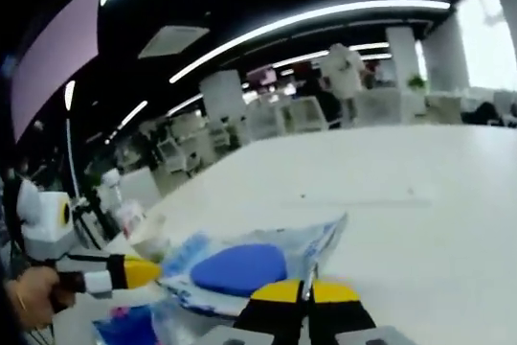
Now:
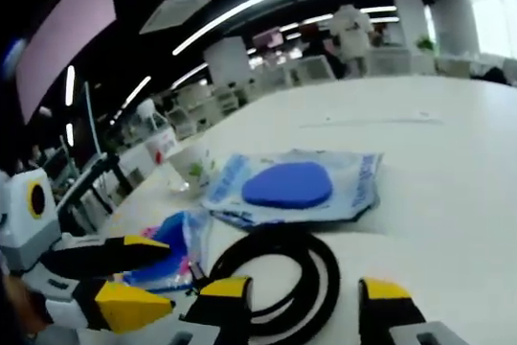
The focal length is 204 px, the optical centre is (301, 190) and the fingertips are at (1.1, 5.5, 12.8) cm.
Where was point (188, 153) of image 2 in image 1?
[150, 245]
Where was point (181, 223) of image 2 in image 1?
[149, 316]
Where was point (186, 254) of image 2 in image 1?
[157, 342]
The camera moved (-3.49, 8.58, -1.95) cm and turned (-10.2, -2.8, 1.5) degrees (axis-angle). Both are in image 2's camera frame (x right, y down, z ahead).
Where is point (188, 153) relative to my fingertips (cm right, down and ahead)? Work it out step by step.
In image 1: (150, 245)
Lens distortion: too large to triangulate
Depth by eye ≈ 24.4 cm
Right of the camera ≈ -15.4 cm
Down from the camera ≈ -5.0 cm
Offset = (right, down, depth) - fingertips = (-15.4, -5.0, 24.4) - (1.1, 5.5, 12.8) = (-16.5, -10.5, 11.6) cm
Between the fingers? no
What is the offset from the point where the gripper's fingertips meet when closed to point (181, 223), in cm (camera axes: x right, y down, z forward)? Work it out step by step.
In image 1: (149, 316)
Lens distortion: too large to triangulate
Depth by eye ≈ 17.7 cm
Right of the camera ≈ -12.0 cm
Down from the camera ≈ 3.3 cm
Offset = (right, down, depth) - fingertips = (-12.0, 3.3, 17.7) - (1.1, 5.5, 12.8) = (-13.1, -2.2, 4.9) cm
Between the fingers? no
